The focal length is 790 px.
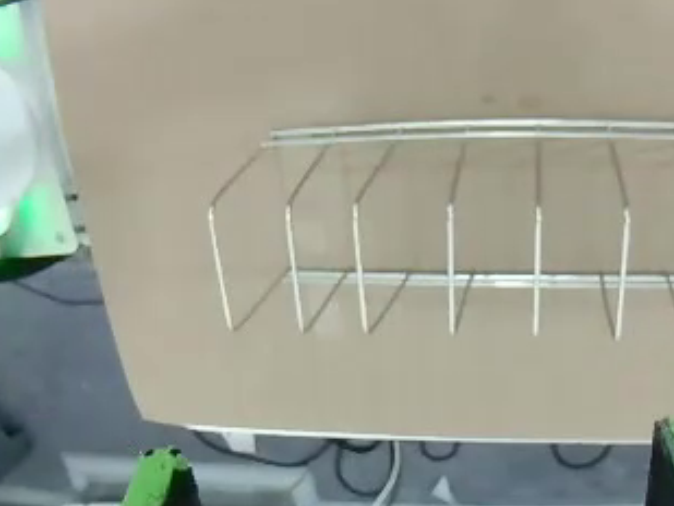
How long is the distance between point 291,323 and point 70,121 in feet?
0.629

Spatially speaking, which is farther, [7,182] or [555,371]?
[7,182]

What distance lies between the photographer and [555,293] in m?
0.437

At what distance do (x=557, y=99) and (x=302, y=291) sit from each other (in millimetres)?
190

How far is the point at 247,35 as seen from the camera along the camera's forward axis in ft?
1.418

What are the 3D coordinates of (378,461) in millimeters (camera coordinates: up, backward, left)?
(-459, -1709, -85)

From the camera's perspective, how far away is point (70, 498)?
2098 mm

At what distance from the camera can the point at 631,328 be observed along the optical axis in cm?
43.0

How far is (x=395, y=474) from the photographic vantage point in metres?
1.701

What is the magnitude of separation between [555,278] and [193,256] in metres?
0.223

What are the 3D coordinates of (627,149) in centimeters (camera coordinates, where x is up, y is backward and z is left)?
(5.6, -39.5, -15.1)

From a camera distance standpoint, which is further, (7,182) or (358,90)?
(7,182)

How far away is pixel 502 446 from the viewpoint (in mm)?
1612

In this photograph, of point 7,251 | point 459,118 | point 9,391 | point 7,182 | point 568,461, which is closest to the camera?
point 459,118

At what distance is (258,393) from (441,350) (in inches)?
5.18

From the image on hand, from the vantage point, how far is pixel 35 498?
2149mm

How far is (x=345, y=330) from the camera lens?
0.483 m

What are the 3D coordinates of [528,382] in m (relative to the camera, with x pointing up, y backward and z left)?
(-0.078, -0.461, -0.114)

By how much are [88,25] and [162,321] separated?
0.199 metres

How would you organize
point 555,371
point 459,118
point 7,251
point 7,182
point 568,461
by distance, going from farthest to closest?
point 568,461
point 7,251
point 7,182
point 555,371
point 459,118

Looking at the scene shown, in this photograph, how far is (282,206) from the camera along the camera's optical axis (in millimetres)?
465

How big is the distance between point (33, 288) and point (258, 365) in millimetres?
1526

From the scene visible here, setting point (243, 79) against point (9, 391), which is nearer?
point (243, 79)
